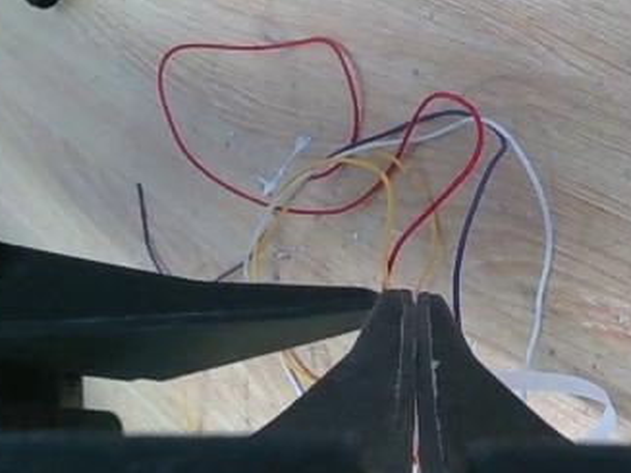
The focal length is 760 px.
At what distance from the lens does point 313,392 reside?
0.095m

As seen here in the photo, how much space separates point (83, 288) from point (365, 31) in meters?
0.199

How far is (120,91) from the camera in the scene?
0.468m

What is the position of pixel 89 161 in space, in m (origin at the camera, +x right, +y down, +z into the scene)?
(-0.136, -0.047, 0.492)

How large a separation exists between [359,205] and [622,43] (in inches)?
5.01

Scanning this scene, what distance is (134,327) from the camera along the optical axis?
0.156 metres

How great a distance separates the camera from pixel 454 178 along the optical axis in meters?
0.282

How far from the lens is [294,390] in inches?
13.60

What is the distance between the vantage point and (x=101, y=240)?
1.568ft

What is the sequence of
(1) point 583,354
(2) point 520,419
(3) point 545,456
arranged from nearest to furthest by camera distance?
(3) point 545,456 < (2) point 520,419 < (1) point 583,354

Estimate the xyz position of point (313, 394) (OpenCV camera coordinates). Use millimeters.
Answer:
(0, 19, 94)

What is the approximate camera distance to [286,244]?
0.352 metres

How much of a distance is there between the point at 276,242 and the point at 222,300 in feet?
0.639

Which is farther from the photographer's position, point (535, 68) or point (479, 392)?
point (535, 68)

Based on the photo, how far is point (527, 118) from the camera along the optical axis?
25.8 cm

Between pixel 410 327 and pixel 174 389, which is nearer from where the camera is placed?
pixel 410 327

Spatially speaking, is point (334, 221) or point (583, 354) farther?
point (334, 221)

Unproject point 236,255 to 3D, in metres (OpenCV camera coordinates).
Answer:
(-0.037, 0.009, 0.379)

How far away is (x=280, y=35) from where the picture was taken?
1.181ft

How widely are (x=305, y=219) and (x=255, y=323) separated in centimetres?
18.2

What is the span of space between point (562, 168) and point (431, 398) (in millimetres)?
177

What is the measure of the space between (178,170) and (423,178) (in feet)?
0.558

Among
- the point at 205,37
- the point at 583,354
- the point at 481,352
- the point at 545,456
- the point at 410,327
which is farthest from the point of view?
the point at 205,37
